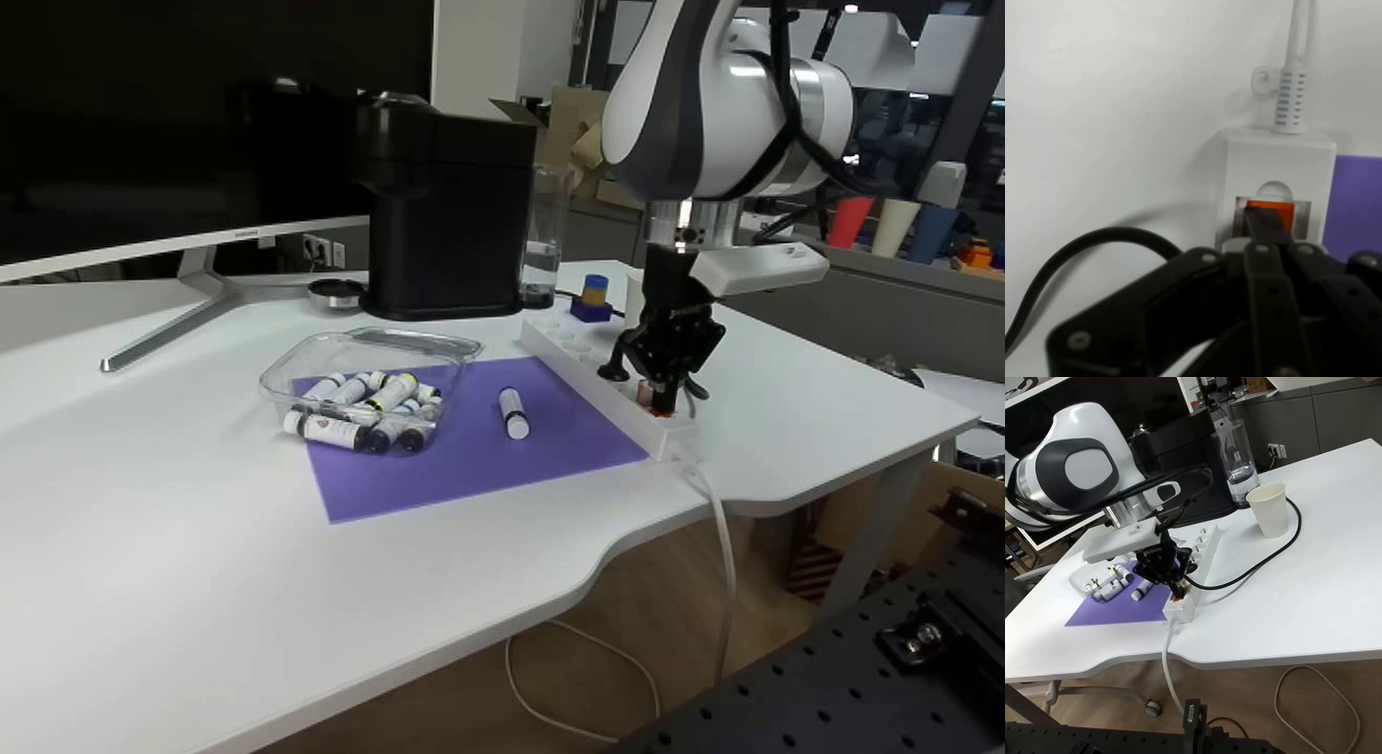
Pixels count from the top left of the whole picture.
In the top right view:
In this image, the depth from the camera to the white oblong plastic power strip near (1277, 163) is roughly 162 mm.
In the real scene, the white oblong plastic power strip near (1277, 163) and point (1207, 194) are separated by 54 mm, point to point.
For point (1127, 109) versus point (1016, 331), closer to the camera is point (1127, 109).
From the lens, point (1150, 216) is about 210 mm away.
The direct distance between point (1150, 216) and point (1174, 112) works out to 58 mm.
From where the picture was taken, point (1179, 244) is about 213 mm away.
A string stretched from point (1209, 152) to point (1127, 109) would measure 48 mm.
